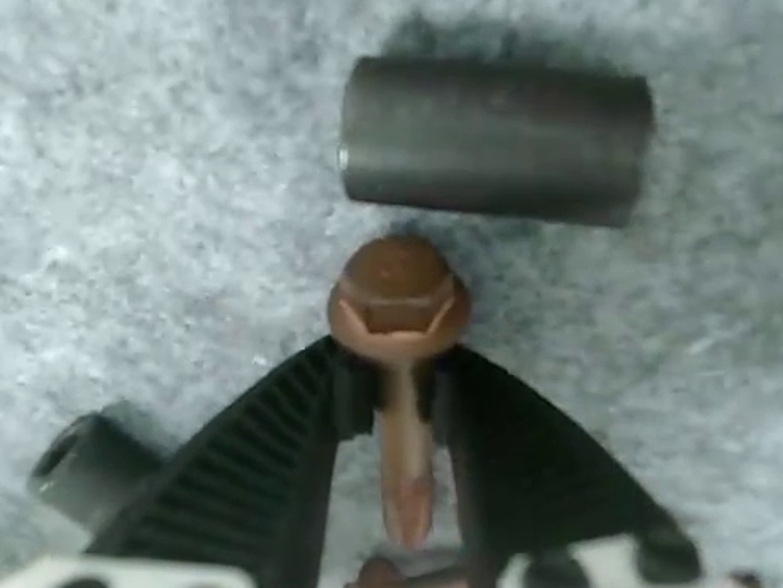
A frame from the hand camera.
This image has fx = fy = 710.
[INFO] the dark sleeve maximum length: 0.037 m
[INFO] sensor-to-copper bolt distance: 0.101 m
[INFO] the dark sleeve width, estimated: 0.019 m
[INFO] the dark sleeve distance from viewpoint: 0.086 m
